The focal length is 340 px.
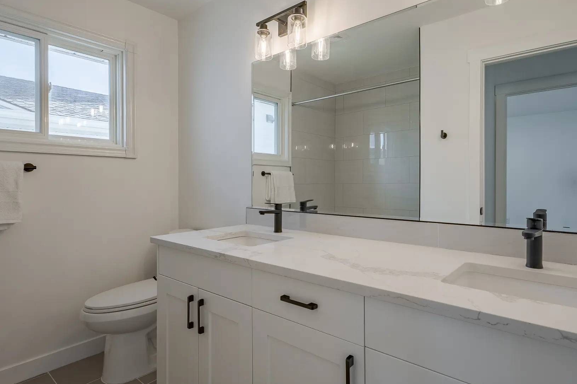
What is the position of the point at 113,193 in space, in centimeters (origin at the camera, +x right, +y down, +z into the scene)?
(-119, 0, 242)

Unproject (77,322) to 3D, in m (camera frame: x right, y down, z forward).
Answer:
(-1.32, 0.82, 2.29)

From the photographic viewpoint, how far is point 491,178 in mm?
1149

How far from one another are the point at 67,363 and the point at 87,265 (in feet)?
1.94

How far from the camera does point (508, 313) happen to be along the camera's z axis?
2.10 ft

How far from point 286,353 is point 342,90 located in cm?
120

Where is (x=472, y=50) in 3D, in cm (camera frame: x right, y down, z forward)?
(69, -53, 119)

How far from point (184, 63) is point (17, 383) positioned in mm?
2265

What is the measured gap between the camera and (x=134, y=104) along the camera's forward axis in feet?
8.16

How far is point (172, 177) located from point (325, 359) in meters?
2.11

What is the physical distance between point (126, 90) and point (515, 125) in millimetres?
2389

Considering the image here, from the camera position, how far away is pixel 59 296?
222 centimetres

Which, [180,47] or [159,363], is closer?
[159,363]

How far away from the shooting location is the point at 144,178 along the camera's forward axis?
2.56 metres

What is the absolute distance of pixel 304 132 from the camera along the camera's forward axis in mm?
1842

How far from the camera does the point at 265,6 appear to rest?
1.99 meters

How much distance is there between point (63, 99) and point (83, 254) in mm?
999

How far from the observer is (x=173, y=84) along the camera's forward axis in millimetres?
2717

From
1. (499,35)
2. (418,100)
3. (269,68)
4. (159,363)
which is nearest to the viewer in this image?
(499,35)

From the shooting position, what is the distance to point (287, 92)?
1925mm

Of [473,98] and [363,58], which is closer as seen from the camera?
[473,98]

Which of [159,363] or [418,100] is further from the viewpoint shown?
[159,363]

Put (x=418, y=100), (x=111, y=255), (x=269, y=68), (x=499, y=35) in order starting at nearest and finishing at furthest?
(x=499, y=35)
(x=418, y=100)
(x=269, y=68)
(x=111, y=255)
